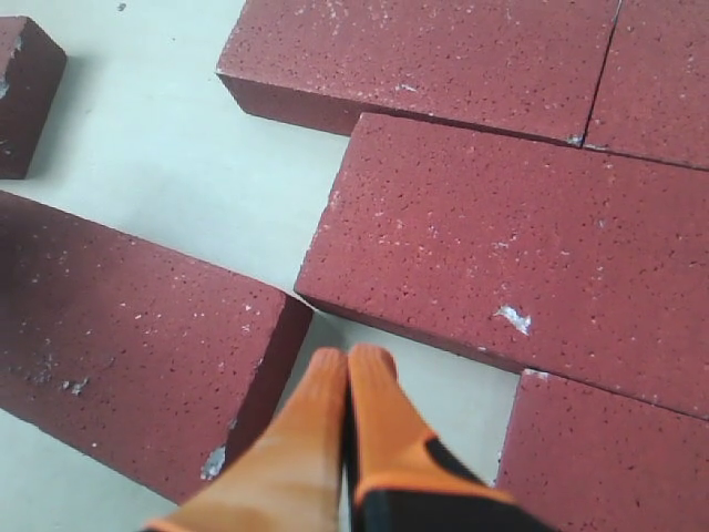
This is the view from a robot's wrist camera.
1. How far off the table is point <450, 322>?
~0.048m
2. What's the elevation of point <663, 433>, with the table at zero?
~0.051m
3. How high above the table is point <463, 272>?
~0.048m
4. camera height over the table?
~0.326m
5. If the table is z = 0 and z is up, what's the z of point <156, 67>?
~0.000m
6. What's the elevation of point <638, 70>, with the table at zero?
~0.051m
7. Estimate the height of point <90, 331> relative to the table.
~0.049m
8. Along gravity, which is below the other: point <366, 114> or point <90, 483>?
point <90, 483>
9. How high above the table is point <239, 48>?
~0.051m
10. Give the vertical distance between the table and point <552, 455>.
~0.050m
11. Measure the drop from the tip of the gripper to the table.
~0.205m
